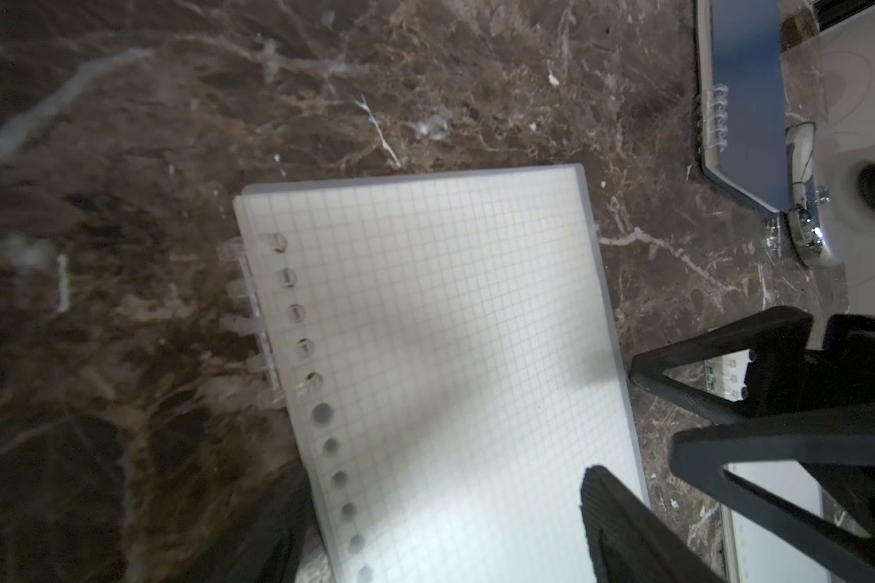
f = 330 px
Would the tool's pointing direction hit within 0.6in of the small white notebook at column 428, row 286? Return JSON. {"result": false}
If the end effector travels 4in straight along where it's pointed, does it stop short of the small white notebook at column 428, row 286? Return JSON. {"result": false}
